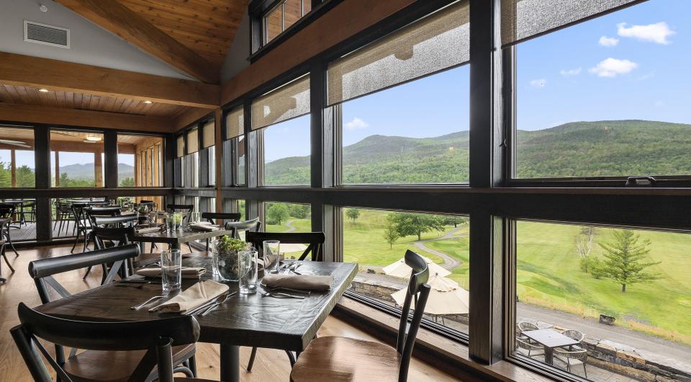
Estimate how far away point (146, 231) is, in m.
3.506
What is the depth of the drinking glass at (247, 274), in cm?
143.6
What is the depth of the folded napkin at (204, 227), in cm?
343.8
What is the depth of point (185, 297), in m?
1.305
